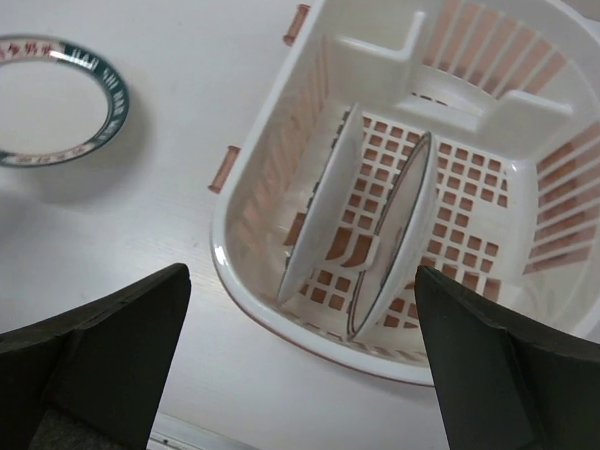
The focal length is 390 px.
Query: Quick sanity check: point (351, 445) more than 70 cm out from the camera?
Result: no
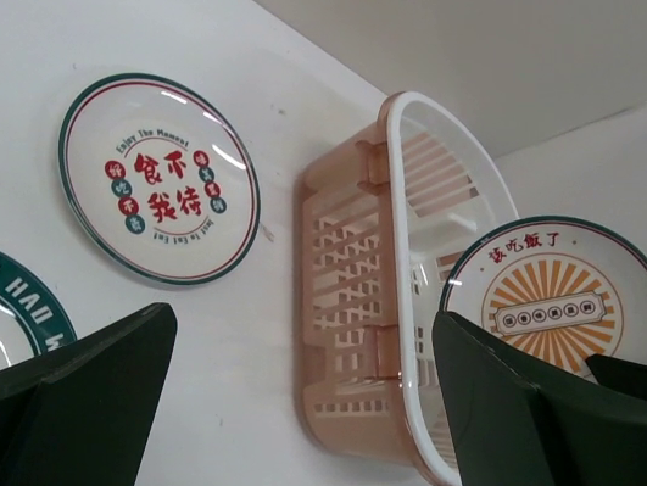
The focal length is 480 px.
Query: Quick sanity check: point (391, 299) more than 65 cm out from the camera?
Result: no
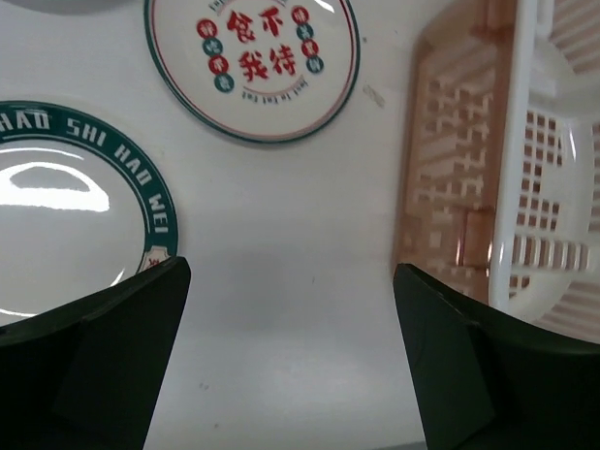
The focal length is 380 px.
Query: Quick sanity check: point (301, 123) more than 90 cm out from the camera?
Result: no
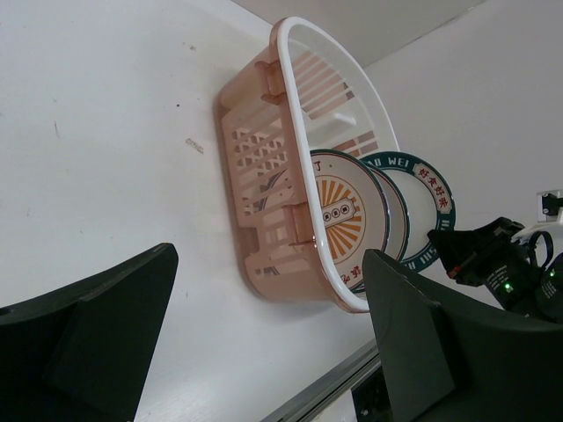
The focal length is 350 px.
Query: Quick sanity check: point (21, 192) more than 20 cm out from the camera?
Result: yes
